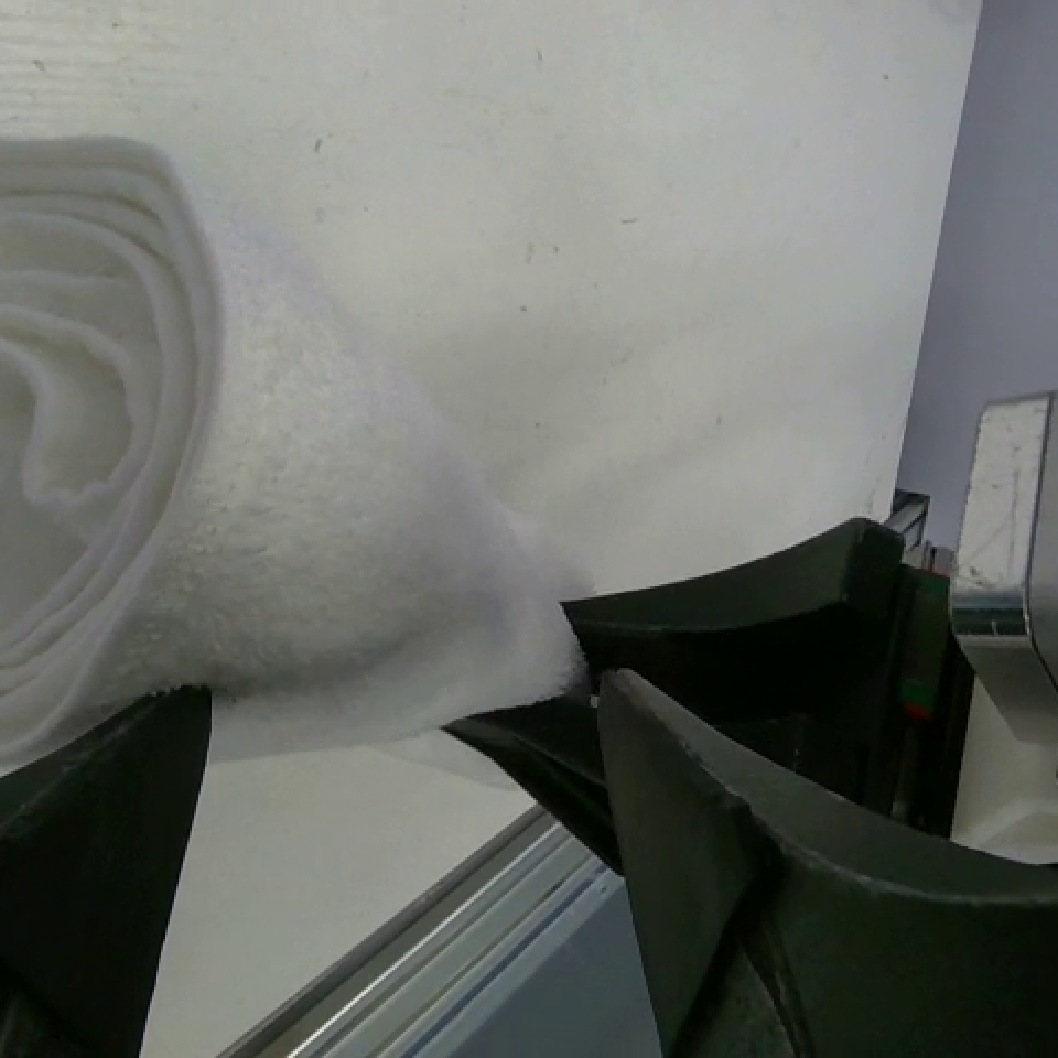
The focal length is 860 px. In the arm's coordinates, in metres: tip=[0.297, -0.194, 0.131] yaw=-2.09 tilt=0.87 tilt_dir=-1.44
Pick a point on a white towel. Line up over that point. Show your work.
White towel: pixel (133, 472)
Where the gripper would land: (386, 667)
Error right in the image ≈ -0.037 m
Error up in the image ≈ 0.040 m
Image right, in the arm's axes = (cos(yaw), sin(yaw)) = (cos(-2.09), sin(-2.09)) = (-0.496, -0.868)
Image up, in the arm's axes = (-sin(yaw), cos(yaw)) = (0.868, -0.496)
Move = error right × image right + error up × image up = -0.037 × (-0.496, -0.868) + 0.040 × (0.868, -0.496) = (0.053, 0.012) m
New position = tip + move = (0.297, -0.194) + (0.053, 0.012) = (0.350, -0.182) m
Length of the move = √(0.053² + 0.012²) = 0.054 m
Lined up before the move (within 0.02 m)? 0.054 ≥ 0.02, so no
